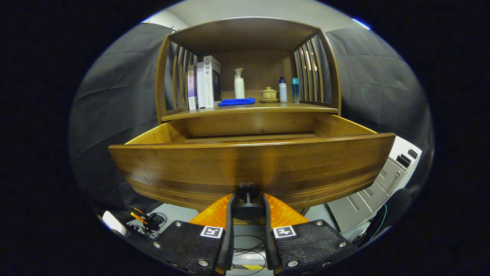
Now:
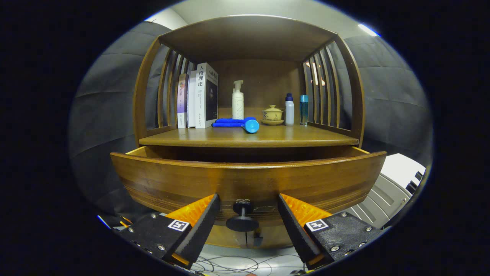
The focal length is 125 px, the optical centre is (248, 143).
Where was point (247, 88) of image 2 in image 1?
[246, 74]
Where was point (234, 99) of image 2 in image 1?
[236, 83]
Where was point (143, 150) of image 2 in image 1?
[166, 124]
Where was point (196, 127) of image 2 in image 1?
[205, 107]
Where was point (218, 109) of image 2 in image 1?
[222, 93]
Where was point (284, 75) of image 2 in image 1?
[277, 62]
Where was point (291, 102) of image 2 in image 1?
[283, 84]
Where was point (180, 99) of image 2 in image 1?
[191, 86]
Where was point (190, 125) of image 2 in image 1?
[200, 106]
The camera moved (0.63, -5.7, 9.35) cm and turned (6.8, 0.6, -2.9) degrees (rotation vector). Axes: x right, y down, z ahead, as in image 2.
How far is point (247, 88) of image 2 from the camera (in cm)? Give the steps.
In image 1: (246, 74)
Lens distortion: too large to triangulate
Depth by eye: about 51.5 cm
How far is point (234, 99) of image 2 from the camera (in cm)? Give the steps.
In image 1: (236, 83)
Lens distortion: too large to triangulate
Depth by eye: about 43.1 cm
